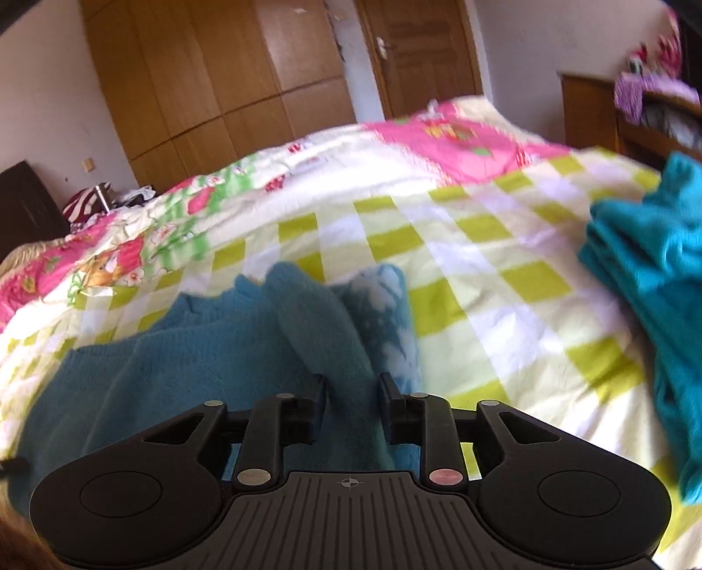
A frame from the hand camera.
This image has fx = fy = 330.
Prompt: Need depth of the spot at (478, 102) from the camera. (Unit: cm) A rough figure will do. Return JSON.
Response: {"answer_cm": 86}

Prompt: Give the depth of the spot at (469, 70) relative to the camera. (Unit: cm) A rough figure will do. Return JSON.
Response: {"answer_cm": 207}

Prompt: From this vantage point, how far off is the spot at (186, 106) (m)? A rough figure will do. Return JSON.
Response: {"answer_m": 1.67}

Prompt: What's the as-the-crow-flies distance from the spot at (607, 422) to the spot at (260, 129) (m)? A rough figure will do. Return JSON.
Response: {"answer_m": 2.21}

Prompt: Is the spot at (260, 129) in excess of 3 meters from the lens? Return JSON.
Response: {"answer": false}

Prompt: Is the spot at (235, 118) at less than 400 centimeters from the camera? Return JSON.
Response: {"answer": true}

